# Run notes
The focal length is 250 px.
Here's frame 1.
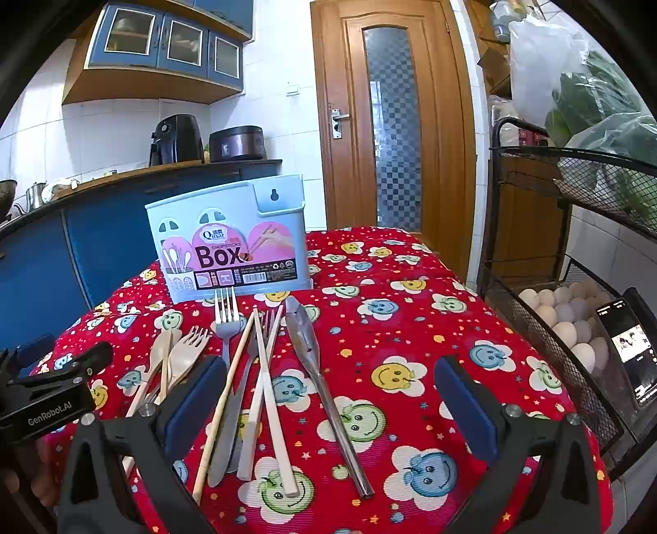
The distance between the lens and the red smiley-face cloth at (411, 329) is 20.0 cm.
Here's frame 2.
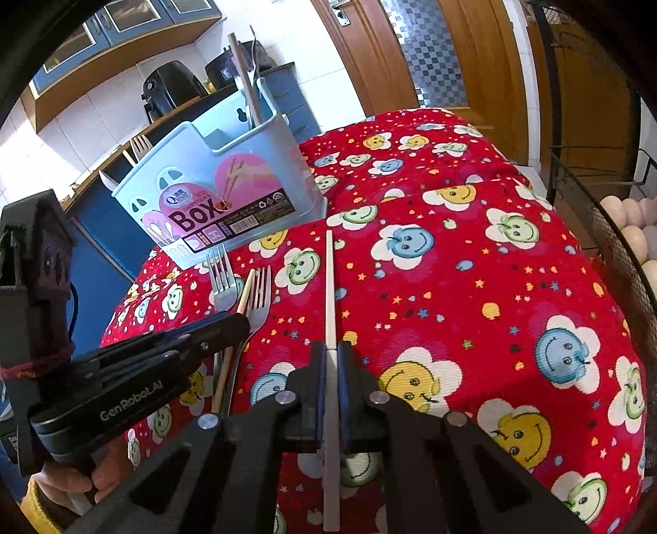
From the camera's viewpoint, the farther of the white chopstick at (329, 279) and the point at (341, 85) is the point at (341, 85).
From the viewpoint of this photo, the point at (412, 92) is 89.7 cm away.
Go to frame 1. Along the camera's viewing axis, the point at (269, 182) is 28.4 cm out.
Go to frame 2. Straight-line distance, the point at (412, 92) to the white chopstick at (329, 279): 125.4 cm.
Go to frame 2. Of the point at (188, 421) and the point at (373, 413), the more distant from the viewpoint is the point at (188, 421).
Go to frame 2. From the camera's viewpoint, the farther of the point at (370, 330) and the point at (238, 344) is the point at (238, 344).
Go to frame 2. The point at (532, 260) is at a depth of 10.4 cm.
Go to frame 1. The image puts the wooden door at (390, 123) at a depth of 112.3 cm.
